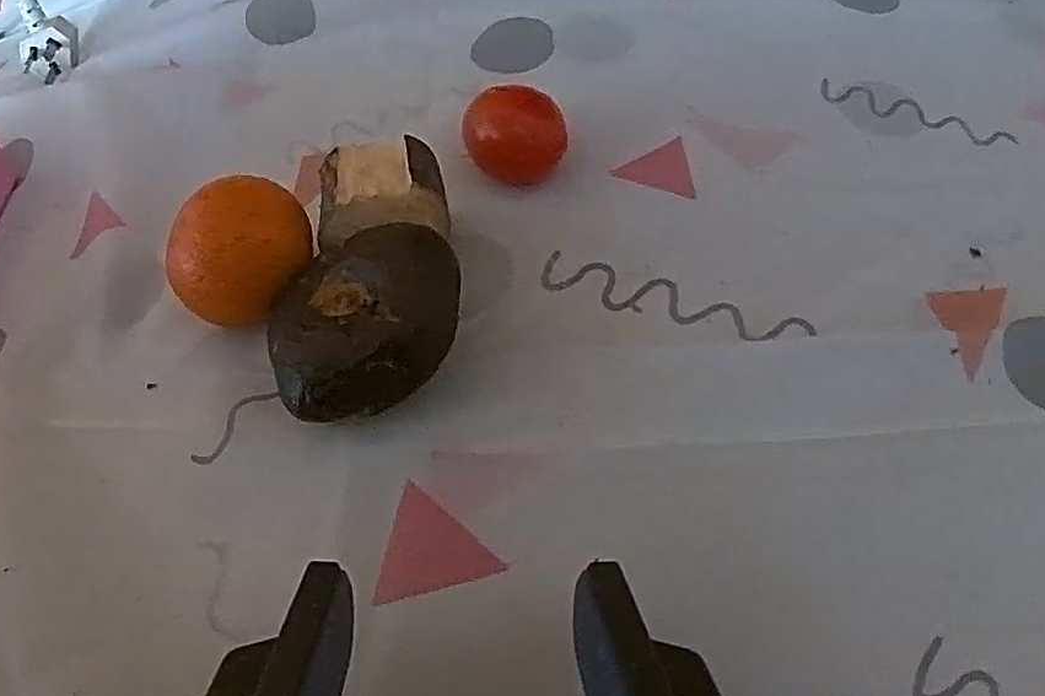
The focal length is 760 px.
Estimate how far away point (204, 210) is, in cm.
17.9
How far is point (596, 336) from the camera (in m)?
0.174
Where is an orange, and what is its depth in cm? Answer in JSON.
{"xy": [238, 249], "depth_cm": 17.7}
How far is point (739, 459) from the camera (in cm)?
14.7
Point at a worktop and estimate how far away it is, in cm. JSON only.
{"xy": [846, 383], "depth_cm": 15.2}
